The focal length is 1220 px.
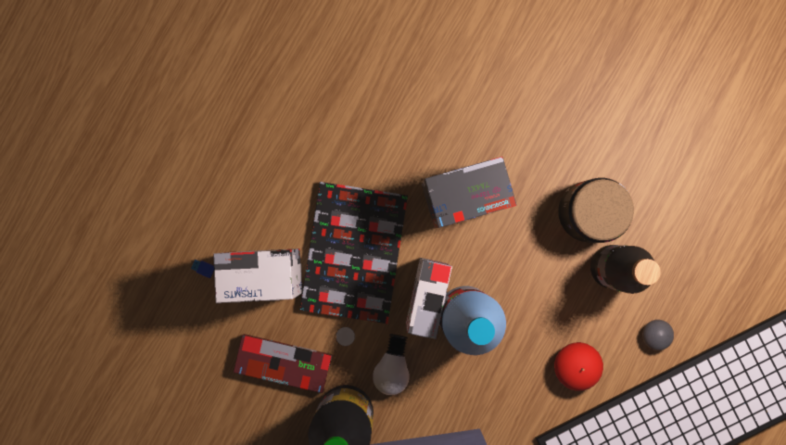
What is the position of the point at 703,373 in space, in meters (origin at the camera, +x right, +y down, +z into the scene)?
(0.419, 0.203, 1.640)

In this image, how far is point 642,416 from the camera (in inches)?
64.67

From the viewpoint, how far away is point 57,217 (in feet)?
5.444

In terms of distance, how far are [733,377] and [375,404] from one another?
48.5 cm

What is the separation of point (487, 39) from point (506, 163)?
0.172m

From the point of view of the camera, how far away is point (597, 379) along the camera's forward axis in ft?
5.278

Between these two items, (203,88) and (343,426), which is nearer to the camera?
(343,426)

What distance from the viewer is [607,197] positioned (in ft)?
5.041

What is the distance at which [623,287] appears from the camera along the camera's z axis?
4.949ft

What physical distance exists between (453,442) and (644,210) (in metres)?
0.409

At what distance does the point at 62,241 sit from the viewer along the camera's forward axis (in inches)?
65.31

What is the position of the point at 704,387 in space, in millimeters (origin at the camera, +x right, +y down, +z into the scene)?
(420, 223, 1640)

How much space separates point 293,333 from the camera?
1.658 meters

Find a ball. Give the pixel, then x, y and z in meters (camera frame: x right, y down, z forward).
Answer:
[658,335], at (0.352, 0.149, 1.616)

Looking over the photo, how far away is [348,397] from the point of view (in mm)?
1537

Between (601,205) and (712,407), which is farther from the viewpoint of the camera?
(712,407)

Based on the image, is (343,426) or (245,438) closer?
(343,426)

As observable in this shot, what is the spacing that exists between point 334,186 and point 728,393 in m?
0.599

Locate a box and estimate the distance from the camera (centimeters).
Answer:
(258, 275), 149.9 centimeters
